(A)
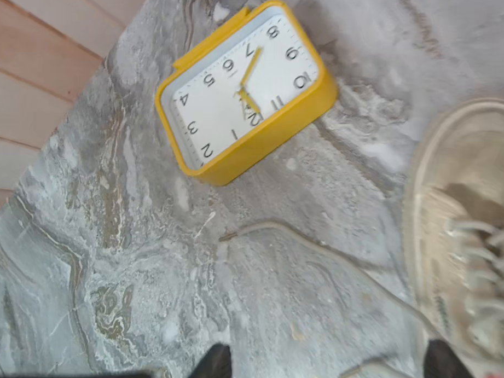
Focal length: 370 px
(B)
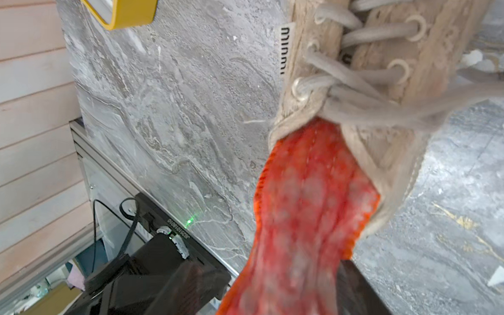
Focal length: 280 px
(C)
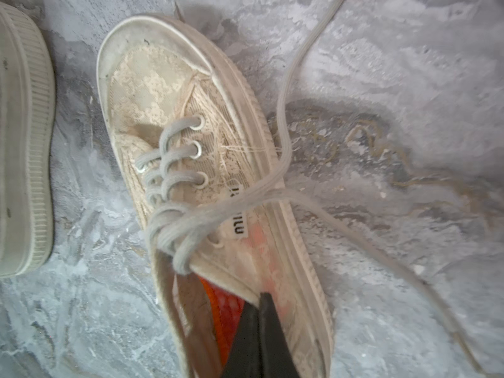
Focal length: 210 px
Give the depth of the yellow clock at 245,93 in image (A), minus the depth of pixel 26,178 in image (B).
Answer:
-242 mm.
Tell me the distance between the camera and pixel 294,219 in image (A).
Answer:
318 mm.
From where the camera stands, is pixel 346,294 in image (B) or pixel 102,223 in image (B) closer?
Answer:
Pixel 346,294 in image (B).
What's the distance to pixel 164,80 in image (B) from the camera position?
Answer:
311 mm.
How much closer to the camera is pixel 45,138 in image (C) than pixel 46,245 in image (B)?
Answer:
461 mm.
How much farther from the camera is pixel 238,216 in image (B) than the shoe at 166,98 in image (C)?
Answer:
206 mm.
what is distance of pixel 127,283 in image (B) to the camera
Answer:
201 mm.
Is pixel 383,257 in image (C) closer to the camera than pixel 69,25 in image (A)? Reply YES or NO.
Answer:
YES.
